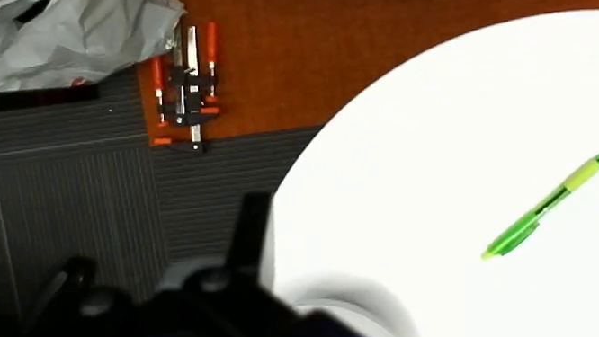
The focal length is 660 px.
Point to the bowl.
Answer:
[371,327]

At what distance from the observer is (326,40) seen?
1256 millimetres

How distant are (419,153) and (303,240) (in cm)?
12.4

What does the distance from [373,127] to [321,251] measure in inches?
4.55

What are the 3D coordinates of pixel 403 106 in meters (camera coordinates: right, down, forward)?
(0.086, -0.051, 0.540)

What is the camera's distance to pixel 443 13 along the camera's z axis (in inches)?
47.65

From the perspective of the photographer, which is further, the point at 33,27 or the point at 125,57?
the point at 125,57

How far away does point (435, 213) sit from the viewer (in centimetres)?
54.8

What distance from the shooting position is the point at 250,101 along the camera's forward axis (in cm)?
130.0

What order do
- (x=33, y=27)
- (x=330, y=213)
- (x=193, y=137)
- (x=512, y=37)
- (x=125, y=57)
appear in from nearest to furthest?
(x=512, y=37), (x=330, y=213), (x=33, y=27), (x=125, y=57), (x=193, y=137)

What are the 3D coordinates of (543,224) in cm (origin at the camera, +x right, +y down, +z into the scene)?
(20.0, 4.6, 53.6)

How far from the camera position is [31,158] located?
139.8cm

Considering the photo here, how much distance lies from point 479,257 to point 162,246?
93.5 centimetres

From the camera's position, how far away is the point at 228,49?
4.235 feet

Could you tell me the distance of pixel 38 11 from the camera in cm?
109.0

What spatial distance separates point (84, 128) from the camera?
1369 mm

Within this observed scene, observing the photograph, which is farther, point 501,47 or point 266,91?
point 266,91

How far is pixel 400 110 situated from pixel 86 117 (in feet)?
3.194
